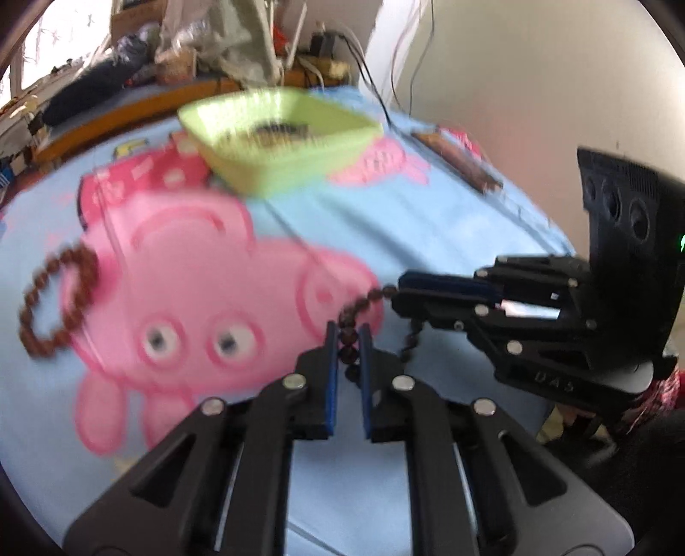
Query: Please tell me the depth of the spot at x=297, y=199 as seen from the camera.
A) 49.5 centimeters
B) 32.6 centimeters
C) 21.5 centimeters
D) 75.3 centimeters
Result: C
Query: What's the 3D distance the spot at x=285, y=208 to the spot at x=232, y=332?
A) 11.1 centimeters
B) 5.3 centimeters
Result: A
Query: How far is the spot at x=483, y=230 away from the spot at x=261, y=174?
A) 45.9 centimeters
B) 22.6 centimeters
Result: B
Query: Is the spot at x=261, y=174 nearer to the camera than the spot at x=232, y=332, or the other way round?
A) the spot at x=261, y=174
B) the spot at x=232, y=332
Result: B
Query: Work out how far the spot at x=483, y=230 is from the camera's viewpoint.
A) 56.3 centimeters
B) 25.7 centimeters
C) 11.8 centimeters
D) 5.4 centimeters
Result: B
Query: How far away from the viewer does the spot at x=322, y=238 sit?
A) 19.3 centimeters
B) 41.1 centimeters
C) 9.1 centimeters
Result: A
